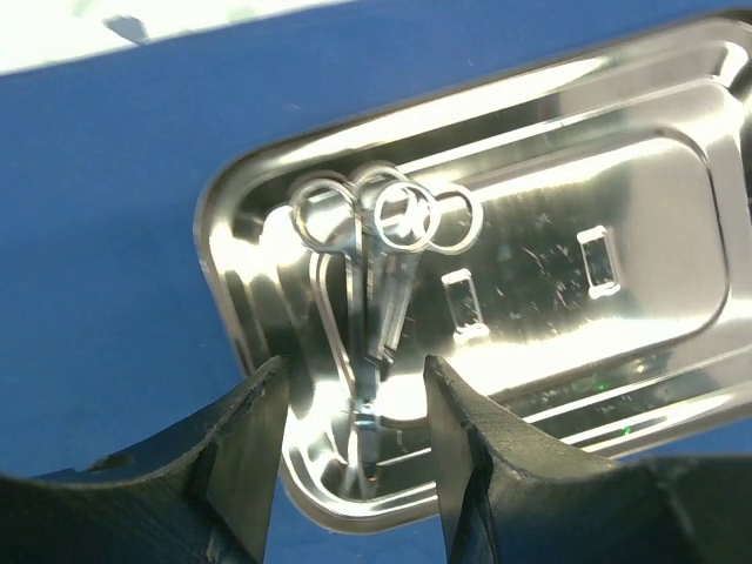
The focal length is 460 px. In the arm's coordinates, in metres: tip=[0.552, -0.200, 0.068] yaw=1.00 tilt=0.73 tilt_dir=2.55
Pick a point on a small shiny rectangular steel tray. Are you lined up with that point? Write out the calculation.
Small shiny rectangular steel tray: at (593, 311)
Where the gripper would land, going straight down: (360, 333)
Gap right in the image ≈ 0.100 m
Gap up in the image ≈ 0.009 m
Image right, in the arm's axes = (cos(yaw), sin(yaw)) = (cos(1.00), sin(1.00)) = (0.540, 0.841)
Image up, in the arm's axes = (-sin(yaw), cos(yaw)) = (-0.841, 0.540)
Move = gap right × image right + gap up × image up = 0.100 × (0.540, 0.841) + 0.009 × (-0.841, 0.540) = (0.046, 0.089) m
New position = tip + move = (0.552, -0.200) + (0.046, 0.089) = (0.598, -0.111) m
Length of the move = √(0.046² + 0.089²) = 0.100 m
Lined up (within 0.02 m)? 0.100 ≥ 0.02, so no
